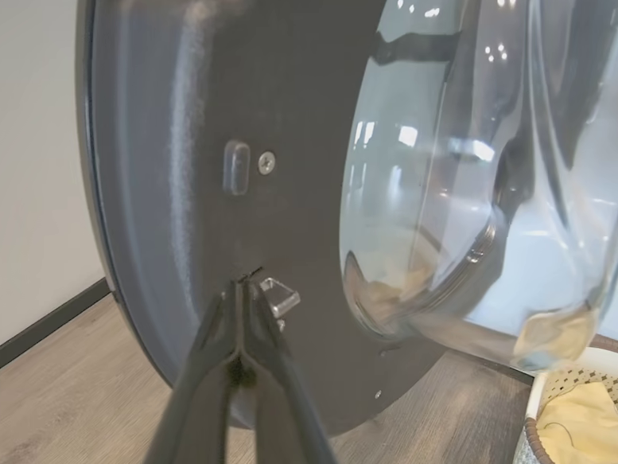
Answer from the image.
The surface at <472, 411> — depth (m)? 0.632 m
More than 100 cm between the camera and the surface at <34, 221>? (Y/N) N
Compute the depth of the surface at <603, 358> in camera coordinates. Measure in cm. 54.9 cm
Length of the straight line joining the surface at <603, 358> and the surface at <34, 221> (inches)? 35.7 in
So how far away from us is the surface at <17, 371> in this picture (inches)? 27.3 in
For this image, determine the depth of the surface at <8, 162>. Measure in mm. 587 mm
